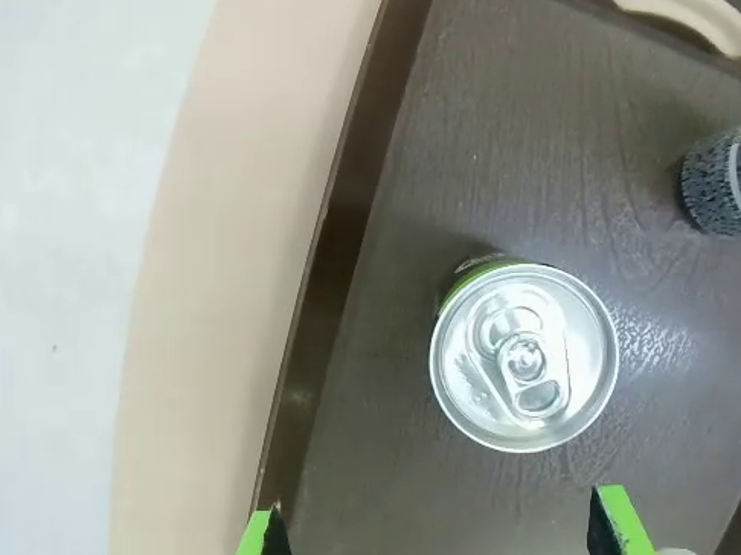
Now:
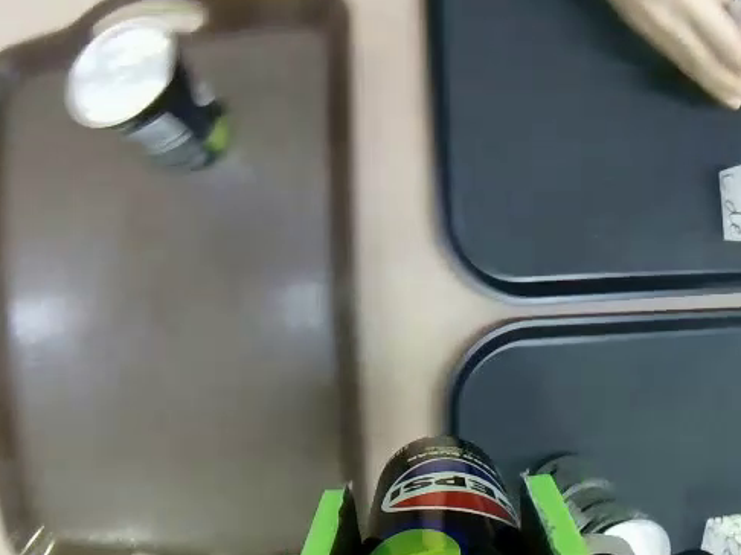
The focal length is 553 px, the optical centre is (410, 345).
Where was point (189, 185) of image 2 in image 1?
[697, 249]
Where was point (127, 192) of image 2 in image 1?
[621, 219]
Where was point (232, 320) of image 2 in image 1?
[682, 423]
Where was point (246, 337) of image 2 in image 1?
[686, 445]
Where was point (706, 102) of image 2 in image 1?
out of view
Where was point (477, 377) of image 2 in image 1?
out of view
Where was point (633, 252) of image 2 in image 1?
out of view
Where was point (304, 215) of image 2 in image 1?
out of view
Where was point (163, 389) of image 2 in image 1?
[570, 474]
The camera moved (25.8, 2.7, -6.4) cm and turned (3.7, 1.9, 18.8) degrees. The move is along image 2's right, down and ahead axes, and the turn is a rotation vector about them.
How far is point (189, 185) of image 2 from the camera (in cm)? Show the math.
Match in image 1: (697, 249)
Lens distortion: too large to triangulate
Depth by eye ≈ 32.5 cm
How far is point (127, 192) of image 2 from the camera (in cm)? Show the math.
Match in image 1: (621, 219)
Lens distortion: too large to triangulate
Depth by eye ≈ 32.2 cm
